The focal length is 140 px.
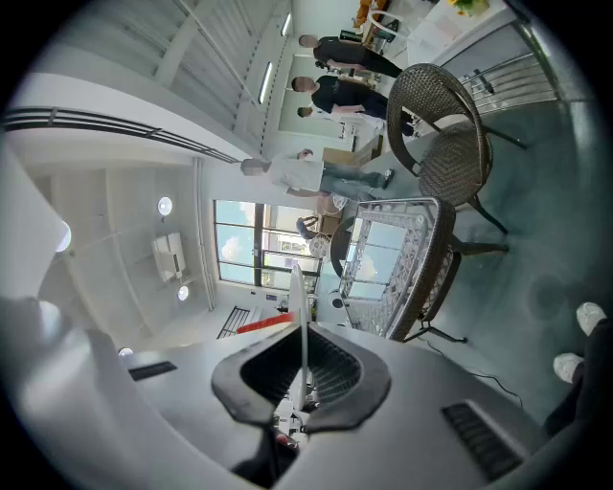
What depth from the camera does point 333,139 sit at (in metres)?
3.772

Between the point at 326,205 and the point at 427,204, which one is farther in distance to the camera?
the point at 326,205

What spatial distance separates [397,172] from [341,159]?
258.6 cm

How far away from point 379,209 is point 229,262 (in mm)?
5718

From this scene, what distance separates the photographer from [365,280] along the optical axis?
63.9cm

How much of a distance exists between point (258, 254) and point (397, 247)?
5094mm

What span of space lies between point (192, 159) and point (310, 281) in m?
5.793

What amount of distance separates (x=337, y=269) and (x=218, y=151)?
3.723m

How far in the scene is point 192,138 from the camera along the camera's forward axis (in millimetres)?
1392

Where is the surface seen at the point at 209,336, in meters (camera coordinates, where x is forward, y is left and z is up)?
(3.944, 3.297, -2.955)

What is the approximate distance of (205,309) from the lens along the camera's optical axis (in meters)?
4.910

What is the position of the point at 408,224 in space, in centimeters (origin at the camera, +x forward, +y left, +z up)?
(38.8, -31.1, 7.6)

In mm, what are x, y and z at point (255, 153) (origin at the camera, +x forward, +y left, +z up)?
(2885, 1181, 2203)

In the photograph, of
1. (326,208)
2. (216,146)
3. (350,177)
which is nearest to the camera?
(350,177)

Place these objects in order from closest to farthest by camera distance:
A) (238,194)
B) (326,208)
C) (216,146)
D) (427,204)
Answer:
(427,204) < (216,146) < (326,208) < (238,194)

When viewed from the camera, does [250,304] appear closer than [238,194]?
No

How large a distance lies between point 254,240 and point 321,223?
2616 mm

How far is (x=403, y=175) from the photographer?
4.061 ft

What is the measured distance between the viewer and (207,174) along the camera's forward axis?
12.918ft

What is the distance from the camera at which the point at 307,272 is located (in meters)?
5.249

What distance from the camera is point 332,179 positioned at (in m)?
1.418

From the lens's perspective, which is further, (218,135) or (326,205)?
(326,205)

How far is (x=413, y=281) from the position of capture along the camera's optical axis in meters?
0.331
